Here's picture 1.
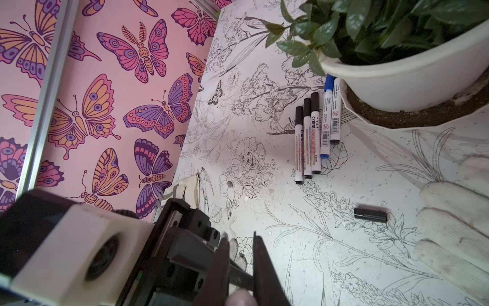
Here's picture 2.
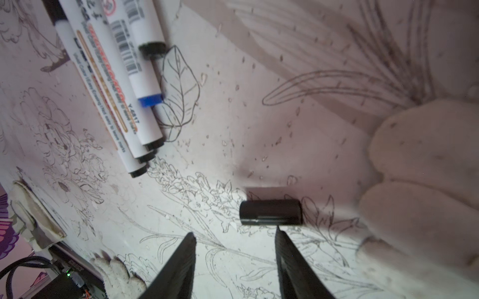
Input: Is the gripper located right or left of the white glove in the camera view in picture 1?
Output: left
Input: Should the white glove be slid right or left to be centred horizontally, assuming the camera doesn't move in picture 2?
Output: left
